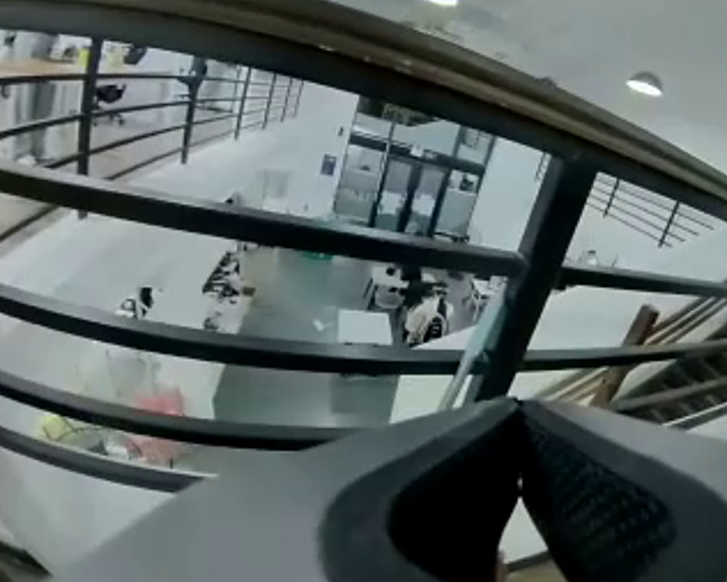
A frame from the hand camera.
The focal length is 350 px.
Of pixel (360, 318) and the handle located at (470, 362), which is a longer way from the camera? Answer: pixel (360, 318)
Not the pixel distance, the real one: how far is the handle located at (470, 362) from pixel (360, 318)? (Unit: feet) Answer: 15.5
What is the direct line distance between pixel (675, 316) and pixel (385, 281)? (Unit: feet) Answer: 15.0
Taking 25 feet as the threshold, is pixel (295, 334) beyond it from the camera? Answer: No.
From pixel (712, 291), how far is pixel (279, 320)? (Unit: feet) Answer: 19.4
